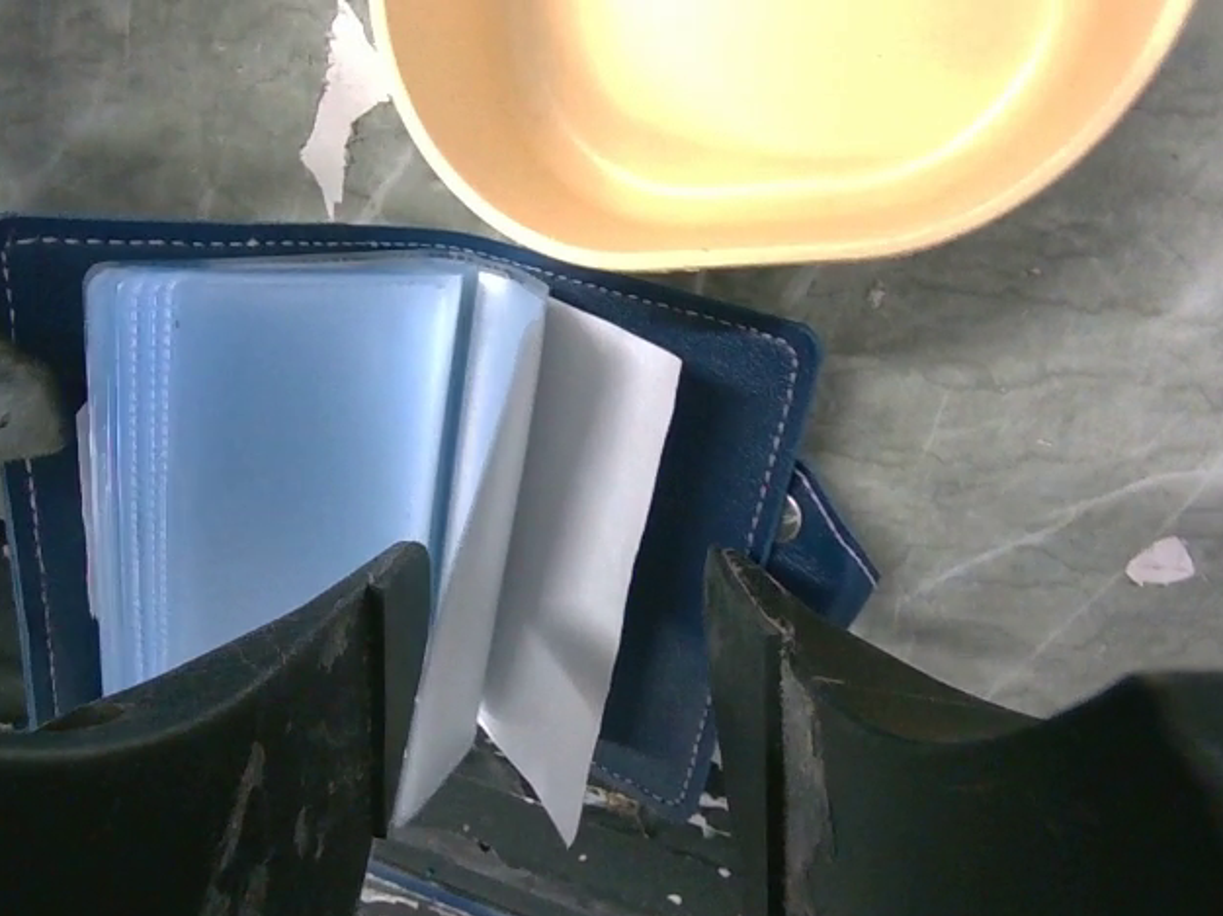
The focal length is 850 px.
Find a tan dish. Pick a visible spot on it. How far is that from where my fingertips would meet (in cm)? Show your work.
Where the fingertips would meet: pixel (564, 571), depth ≈ 14.9 cm
Tan dish: pixel (665, 135), depth ≈ 15.3 cm
Forward = object depth − fingertip depth = 15.3 − 14.9 = 0.4 cm
Right of the fingertips ≈ 1.8 cm
Down from the fingertips ≈ -7.8 cm
Total distance = √(forward² + right² + down²) = √(0.4² + 1.8² + (-7.8)²) = 8.0 cm
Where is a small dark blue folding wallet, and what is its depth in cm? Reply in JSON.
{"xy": [735, 479], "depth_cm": 16.1}
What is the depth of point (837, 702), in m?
0.078
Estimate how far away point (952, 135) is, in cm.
13.8
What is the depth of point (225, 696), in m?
0.086
